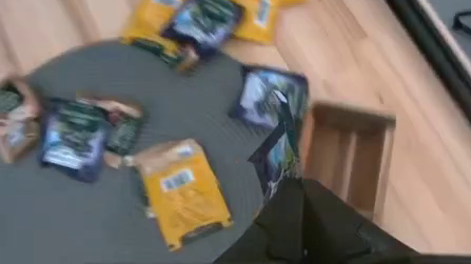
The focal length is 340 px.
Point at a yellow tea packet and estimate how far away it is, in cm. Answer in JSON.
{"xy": [187, 201], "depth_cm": 32.1}
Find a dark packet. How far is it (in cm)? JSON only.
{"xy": [76, 122], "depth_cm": 33.7}
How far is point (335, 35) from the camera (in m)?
0.365
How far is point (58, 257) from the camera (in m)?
0.322
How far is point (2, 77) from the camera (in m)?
0.362
